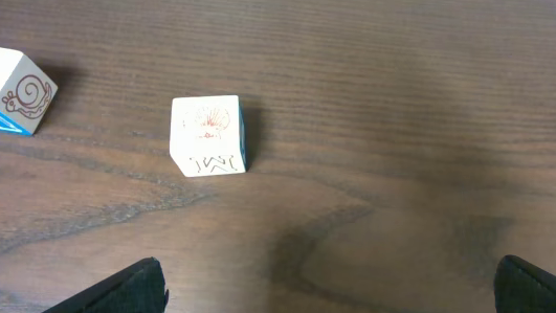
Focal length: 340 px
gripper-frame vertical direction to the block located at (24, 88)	Up.
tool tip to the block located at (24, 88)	171 millimeters.
